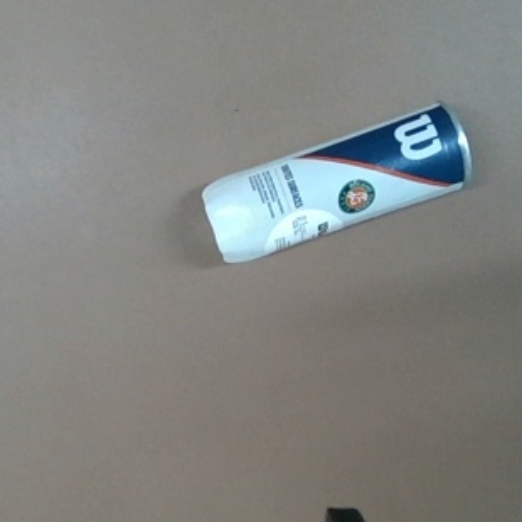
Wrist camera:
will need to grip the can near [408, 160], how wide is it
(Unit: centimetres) Approximately 6.9 centimetres.
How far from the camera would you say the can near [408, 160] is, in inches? Approximately 20.3 inches.
